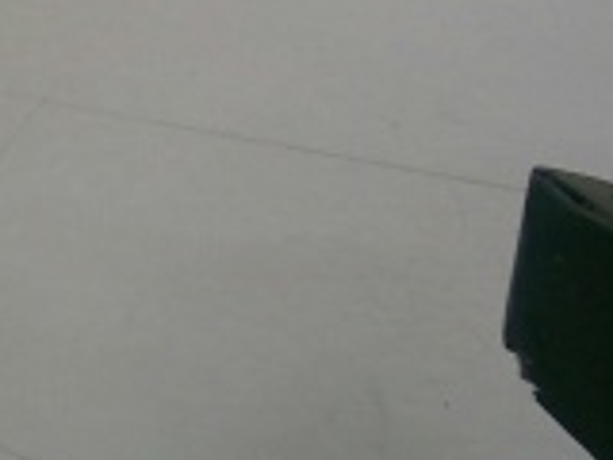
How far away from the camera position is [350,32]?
23.4 cm

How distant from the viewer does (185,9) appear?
0.245m

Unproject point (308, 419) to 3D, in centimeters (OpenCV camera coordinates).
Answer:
(0.0, 3.4, 15.7)

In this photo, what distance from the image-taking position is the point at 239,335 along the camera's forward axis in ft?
0.554

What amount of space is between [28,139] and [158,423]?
9.1 centimetres

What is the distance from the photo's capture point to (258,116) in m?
0.212

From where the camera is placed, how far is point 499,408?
15.9 centimetres

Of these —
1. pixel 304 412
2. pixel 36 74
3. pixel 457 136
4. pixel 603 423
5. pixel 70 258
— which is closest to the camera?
pixel 603 423

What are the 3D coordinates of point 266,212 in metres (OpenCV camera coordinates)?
(-0.010, -0.004, 0.190)

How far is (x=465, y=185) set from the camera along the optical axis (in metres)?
0.195

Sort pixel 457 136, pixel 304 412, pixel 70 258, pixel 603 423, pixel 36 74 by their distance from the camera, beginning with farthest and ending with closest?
pixel 36 74
pixel 457 136
pixel 70 258
pixel 304 412
pixel 603 423

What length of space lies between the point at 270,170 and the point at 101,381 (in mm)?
66

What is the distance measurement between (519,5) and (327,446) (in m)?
0.141

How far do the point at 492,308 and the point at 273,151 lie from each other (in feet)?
0.205

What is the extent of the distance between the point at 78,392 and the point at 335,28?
5.01 inches

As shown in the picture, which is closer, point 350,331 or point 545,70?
point 350,331

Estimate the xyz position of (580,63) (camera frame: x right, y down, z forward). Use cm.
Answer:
(6.5, -4.1, 22.1)

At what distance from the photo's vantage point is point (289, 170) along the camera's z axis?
7.83 inches

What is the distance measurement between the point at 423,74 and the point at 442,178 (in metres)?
0.037

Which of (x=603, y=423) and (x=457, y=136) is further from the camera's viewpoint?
(x=457, y=136)

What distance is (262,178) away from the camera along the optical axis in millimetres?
198

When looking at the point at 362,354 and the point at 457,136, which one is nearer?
the point at 362,354

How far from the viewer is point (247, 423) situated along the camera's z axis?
15.6cm
